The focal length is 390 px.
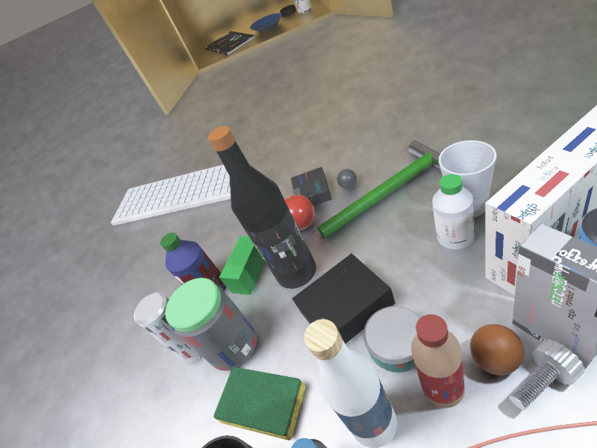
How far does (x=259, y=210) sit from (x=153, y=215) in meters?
0.518

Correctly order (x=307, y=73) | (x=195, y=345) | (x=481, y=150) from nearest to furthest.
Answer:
(x=195, y=345), (x=481, y=150), (x=307, y=73)

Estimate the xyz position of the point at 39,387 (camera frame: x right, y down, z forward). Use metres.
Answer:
(-0.474, 0.299, 0.717)

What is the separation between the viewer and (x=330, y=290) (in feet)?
1.960

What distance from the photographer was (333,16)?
1499 mm

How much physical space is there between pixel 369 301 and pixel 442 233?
16.4 cm

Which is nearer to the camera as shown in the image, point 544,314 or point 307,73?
point 544,314

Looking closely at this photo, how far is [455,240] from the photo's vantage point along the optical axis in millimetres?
608

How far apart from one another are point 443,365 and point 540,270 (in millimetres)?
141

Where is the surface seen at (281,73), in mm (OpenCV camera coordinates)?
(-56, -498, 1300)

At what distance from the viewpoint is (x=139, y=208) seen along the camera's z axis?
98.9cm

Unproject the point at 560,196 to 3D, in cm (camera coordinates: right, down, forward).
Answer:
(29.4, -3.1, 44.0)

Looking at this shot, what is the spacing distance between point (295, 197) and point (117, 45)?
2208 millimetres

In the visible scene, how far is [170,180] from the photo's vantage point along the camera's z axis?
1.033m

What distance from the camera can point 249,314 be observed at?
671mm

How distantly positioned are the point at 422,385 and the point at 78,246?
2.922 feet

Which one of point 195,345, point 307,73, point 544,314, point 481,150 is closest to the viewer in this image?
point 544,314

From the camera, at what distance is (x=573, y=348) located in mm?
448

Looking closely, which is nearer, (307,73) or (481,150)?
(481,150)

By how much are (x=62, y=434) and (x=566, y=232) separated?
2.653 feet

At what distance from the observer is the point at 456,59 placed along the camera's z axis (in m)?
1.004

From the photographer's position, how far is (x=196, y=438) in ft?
1.820

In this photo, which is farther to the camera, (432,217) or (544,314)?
(432,217)
